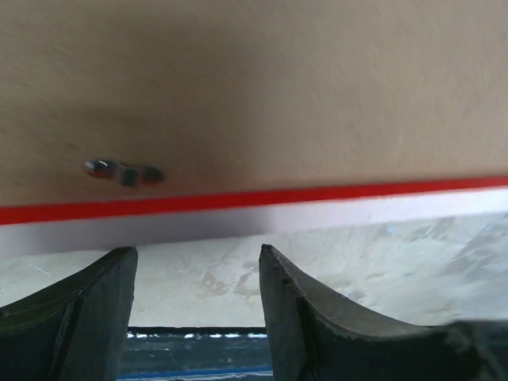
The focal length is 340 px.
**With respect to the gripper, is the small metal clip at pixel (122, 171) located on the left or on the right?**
Easy: left.

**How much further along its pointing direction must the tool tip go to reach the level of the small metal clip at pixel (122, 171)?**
7 mm.

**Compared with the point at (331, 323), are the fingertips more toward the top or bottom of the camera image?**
The fingertips are closer to the top edge than the point at (331, 323).

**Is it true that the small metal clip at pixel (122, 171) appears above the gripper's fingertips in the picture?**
Yes.

